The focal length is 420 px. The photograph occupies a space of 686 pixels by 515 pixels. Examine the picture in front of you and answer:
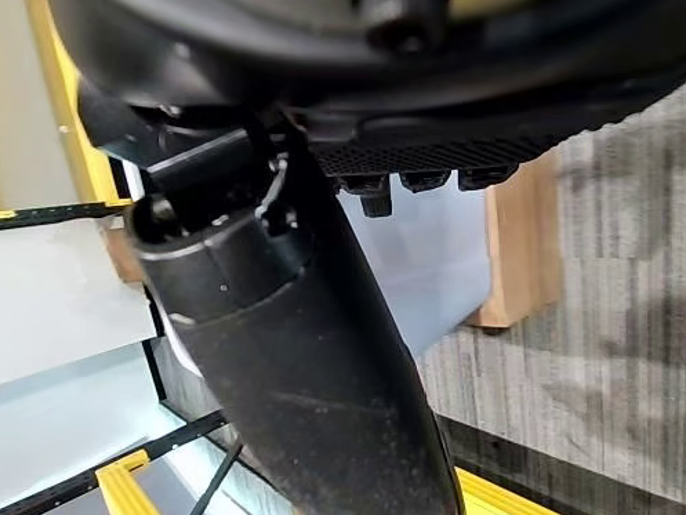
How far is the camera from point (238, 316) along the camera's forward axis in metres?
0.073

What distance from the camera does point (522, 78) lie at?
2.16 inches

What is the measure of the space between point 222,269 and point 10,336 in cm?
230.4

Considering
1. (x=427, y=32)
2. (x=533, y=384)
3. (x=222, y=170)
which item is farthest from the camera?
(x=533, y=384)

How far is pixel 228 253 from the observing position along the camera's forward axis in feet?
0.228

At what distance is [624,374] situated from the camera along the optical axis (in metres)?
0.630

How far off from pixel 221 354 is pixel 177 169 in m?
0.033

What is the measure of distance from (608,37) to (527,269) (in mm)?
609

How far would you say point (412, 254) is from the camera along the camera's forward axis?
440 mm

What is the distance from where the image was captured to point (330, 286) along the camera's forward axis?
7.7 centimetres

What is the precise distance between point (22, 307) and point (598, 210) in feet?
7.215

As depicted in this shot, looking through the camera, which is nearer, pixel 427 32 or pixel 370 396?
pixel 427 32

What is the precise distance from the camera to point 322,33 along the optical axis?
51 mm

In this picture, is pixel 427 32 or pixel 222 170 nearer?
pixel 427 32

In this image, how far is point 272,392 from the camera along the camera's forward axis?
0.079 meters

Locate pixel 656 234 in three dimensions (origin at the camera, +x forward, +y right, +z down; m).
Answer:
(0.560, 0.441, -0.033)

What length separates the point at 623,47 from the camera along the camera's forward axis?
0.051 m

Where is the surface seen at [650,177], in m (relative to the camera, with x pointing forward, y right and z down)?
(0.552, 0.423, -0.110)

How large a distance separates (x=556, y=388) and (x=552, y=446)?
12.7 centimetres

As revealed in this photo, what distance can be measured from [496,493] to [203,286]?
0.710 m

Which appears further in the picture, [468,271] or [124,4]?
[468,271]

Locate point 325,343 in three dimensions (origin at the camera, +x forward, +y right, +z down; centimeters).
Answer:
(7.7, -0.3, 1.6)

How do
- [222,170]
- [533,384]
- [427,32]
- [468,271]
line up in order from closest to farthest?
[427,32]
[222,170]
[468,271]
[533,384]
